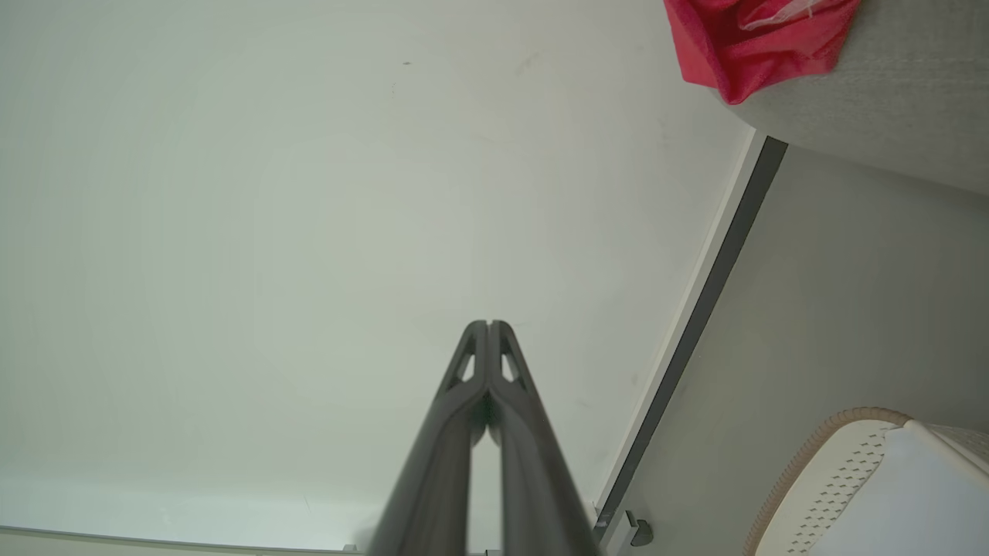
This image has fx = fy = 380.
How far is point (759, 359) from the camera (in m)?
0.624
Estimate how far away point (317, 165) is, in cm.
56.4
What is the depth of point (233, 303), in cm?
67.5
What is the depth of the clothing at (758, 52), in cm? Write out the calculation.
Real size ≈ 8.9 cm
Opposite edges: (676, 52), (839, 52)
Apparent size = 839 - 676 = 163 px
Depth = focal length * real size / apparent size = 380 * 8.9 / 163 = 20.7 cm
